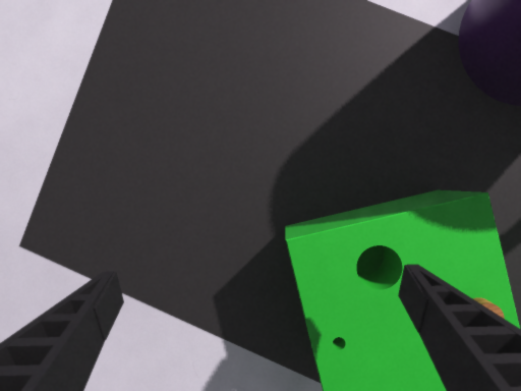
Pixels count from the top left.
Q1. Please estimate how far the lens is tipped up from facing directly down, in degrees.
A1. 5°

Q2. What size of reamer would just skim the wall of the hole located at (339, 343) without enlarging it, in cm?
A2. 0.6 cm

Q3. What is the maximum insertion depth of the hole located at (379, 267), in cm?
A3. 2.7 cm

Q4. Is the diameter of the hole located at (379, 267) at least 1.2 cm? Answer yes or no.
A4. yes

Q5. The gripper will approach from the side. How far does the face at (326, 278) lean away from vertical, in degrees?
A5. 90°

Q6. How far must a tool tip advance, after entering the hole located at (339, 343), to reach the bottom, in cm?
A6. 0.6 cm

